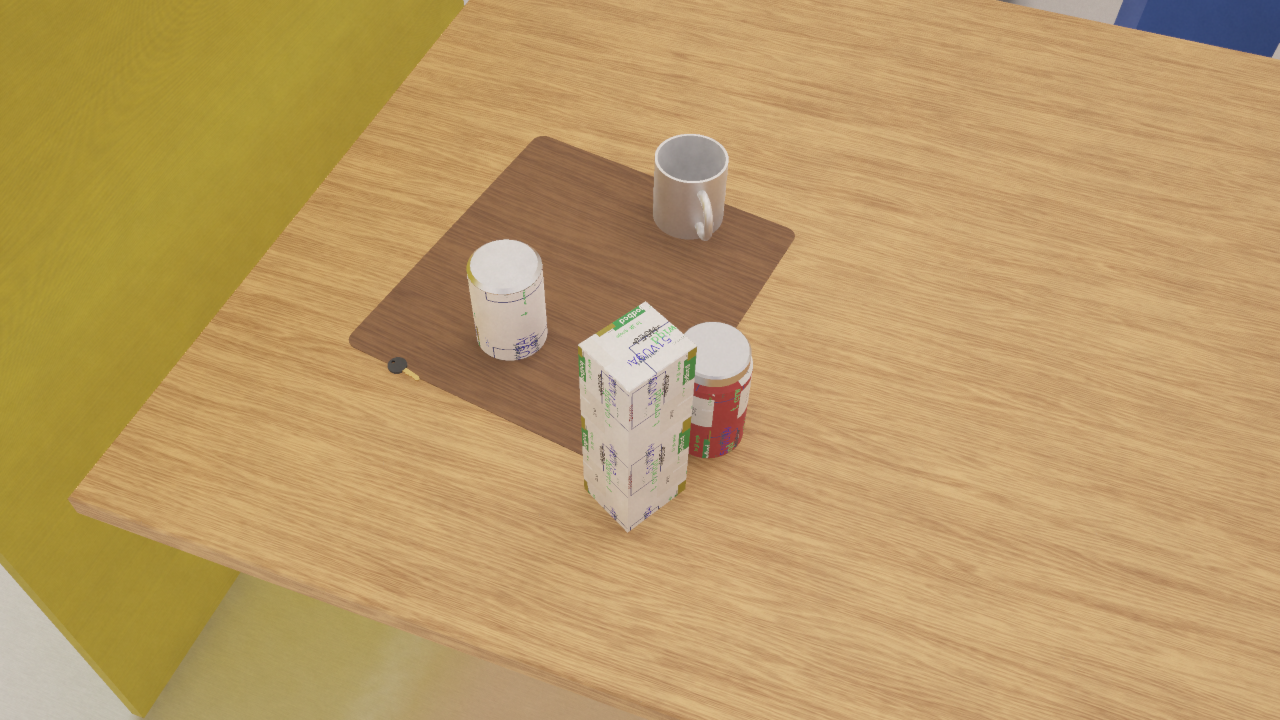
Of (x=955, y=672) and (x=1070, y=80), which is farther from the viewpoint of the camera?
(x=1070, y=80)

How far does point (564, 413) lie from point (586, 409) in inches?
6.61

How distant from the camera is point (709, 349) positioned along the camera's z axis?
101.4 cm

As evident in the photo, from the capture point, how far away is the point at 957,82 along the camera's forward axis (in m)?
1.471

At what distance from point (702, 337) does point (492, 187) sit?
42.6 cm

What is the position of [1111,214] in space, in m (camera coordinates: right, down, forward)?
(0.552, -0.170, 1.318)

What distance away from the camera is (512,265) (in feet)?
3.611

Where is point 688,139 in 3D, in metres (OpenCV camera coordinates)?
(0.055, -0.248, 1.268)

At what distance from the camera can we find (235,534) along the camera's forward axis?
103.5 cm

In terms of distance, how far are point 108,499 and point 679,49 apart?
0.897 metres

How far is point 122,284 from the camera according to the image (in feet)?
4.278

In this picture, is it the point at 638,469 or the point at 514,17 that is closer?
the point at 638,469

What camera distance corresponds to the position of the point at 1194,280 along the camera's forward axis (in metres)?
1.254

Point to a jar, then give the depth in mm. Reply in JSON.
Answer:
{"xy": [719, 388], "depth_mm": 1007}

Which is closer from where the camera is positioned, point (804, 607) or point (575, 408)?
point (804, 607)

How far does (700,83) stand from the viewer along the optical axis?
4.797ft

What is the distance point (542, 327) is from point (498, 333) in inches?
1.96

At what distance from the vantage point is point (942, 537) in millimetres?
1044

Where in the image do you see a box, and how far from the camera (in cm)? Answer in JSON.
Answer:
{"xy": [636, 413], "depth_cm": 90.4}
